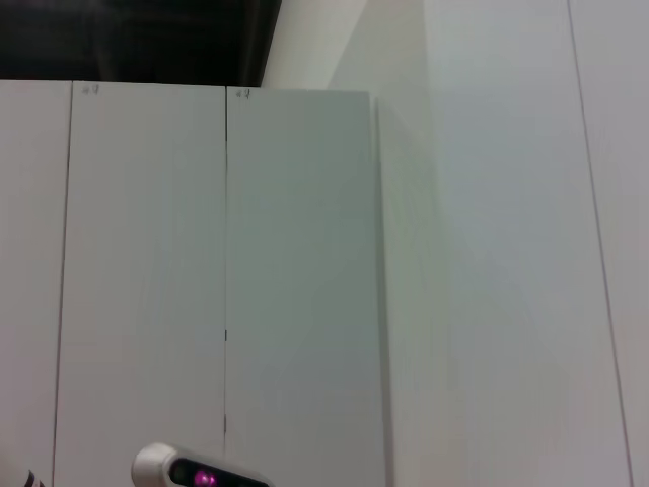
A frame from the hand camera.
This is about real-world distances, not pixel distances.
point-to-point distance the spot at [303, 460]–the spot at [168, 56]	3.82 metres
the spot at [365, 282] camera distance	1.59 metres
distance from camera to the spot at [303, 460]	1.52 metres
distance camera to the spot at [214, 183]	1.59 metres
